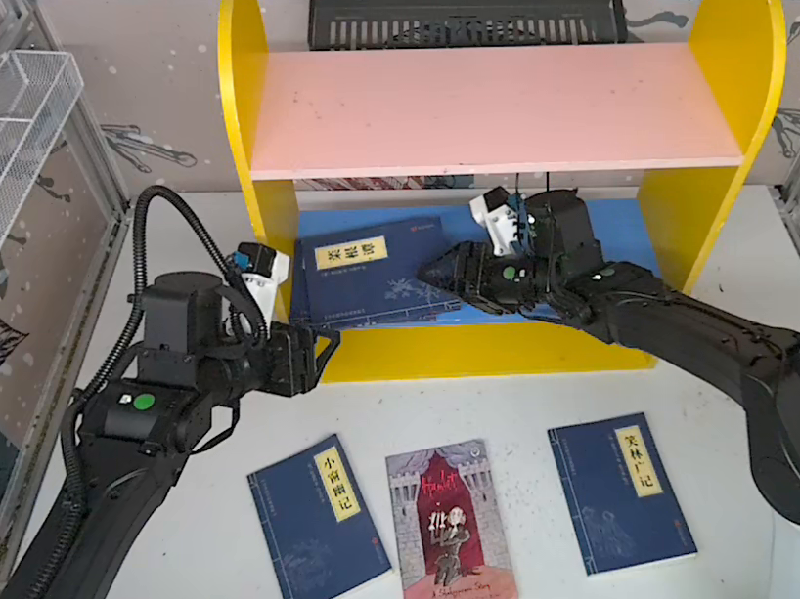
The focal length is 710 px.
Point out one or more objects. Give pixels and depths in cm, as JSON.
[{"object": "black plastic tray", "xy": [372, 19], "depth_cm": 95.5}, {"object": "red Hamlet book", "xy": [453, 554], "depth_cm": 83.9}]
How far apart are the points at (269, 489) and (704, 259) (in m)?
0.600
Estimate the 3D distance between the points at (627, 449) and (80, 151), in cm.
95.2
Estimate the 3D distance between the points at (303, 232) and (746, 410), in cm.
64.2
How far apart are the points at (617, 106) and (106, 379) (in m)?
0.567
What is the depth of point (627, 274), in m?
0.724
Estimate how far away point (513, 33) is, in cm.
106.9
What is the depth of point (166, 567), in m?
0.845
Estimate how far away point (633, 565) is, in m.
0.832
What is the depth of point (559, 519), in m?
0.875
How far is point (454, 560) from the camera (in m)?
0.836
